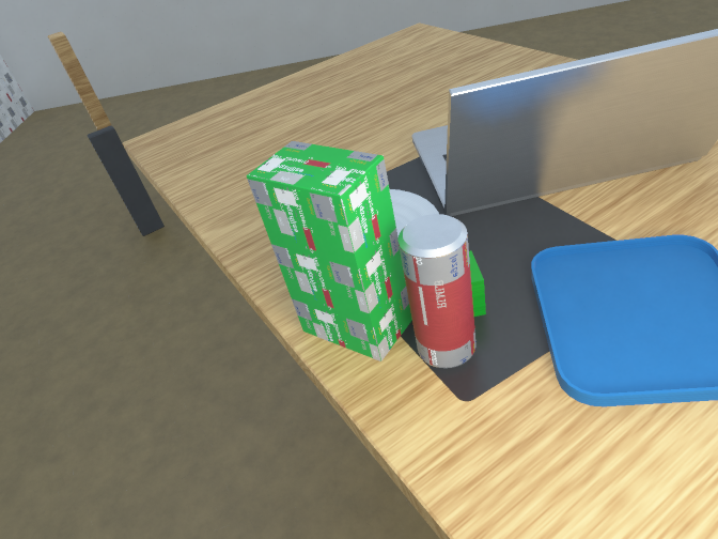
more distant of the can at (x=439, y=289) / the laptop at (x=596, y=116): The laptop.
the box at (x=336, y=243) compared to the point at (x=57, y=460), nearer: The box at (x=336, y=243).
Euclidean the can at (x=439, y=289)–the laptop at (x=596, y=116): 26.7 centimeters.
